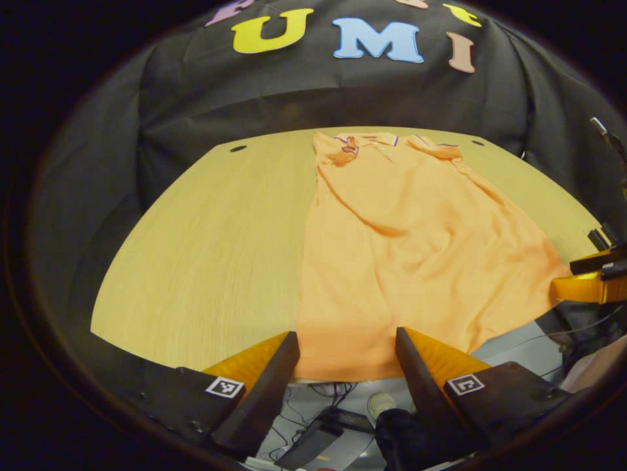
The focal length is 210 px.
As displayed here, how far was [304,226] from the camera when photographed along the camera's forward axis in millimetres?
274

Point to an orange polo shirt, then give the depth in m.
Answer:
(405, 249), 0.219 m

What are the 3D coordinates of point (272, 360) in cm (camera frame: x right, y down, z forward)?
(-2.7, 8.0, 10.0)

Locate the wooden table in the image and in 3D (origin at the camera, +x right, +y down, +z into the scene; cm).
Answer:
(214, 249), at (-13.4, 2.0, 26.2)

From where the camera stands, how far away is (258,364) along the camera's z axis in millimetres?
94

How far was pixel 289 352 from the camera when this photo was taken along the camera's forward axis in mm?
117

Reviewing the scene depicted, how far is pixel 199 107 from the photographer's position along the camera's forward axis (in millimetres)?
641

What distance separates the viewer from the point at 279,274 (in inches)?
8.57

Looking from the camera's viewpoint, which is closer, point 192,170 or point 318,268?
point 318,268

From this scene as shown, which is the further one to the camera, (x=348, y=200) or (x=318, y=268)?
(x=348, y=200)

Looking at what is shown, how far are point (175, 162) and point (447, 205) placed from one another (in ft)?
3.589

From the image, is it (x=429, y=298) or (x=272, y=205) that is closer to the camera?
(x=429, y=298)

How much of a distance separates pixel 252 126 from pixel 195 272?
751 millimetres

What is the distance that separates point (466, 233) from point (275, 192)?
30.3 centimetres

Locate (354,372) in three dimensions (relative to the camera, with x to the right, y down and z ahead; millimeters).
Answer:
(28, 122, 130)

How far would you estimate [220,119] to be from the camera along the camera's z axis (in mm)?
696

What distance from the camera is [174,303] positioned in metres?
0.198

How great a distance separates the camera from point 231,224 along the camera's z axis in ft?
0.979

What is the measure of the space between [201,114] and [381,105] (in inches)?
29.50
